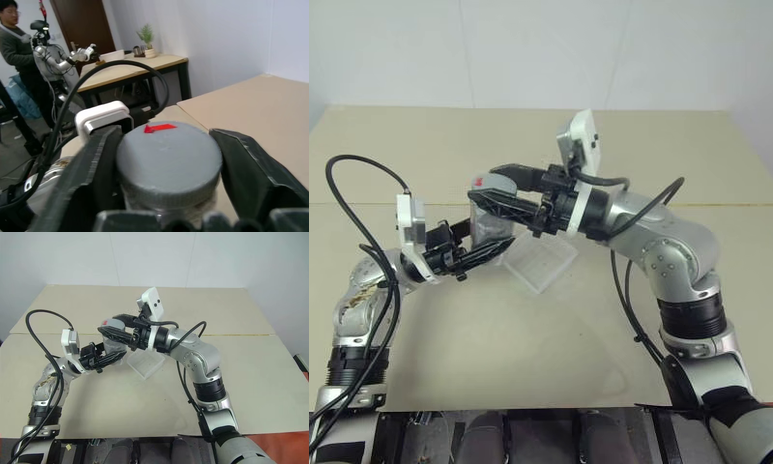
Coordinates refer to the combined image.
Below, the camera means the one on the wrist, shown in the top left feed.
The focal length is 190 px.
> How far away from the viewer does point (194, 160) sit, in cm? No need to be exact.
8 centimeters
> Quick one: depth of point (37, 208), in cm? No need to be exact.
24 centimeters
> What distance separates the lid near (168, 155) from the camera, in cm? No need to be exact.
8 centimeters
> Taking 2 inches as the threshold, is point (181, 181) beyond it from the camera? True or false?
true
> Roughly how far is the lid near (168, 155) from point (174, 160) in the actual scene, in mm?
4 millimeters
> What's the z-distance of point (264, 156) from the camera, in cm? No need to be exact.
7 centimeters
